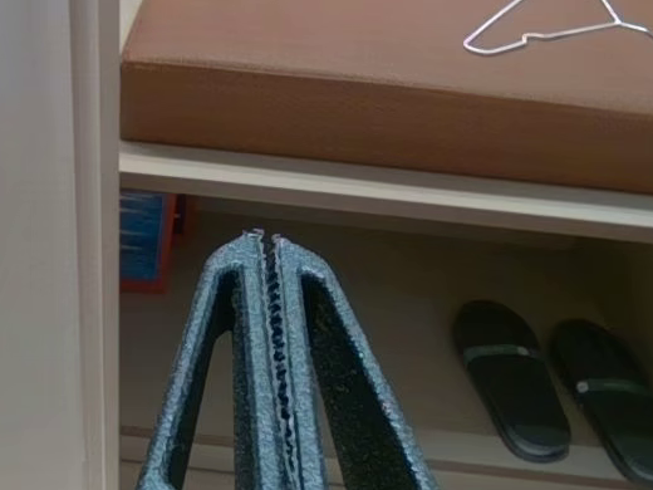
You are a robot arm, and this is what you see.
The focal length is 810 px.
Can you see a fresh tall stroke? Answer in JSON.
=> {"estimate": false}
